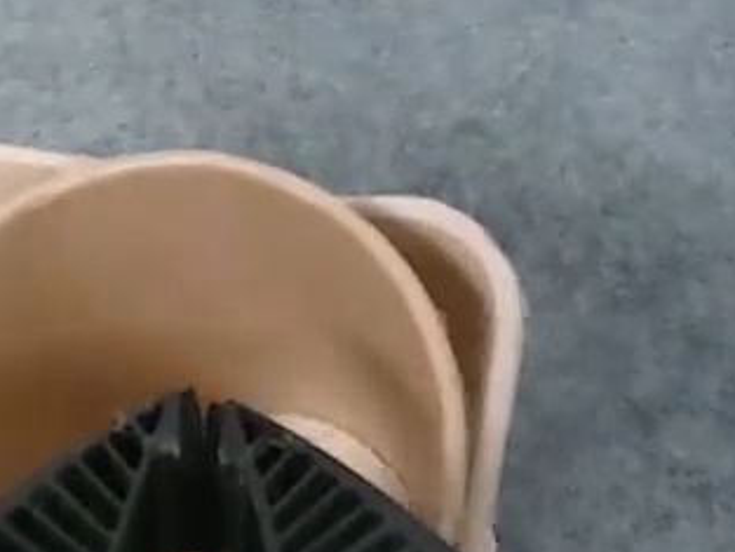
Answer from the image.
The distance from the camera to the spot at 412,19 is 359 mm.
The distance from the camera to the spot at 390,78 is 349 mm.
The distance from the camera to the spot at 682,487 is 275 mm.
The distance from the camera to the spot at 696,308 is 298 mm.
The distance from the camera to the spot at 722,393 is 285 mm.
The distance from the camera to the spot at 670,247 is 308 mm.
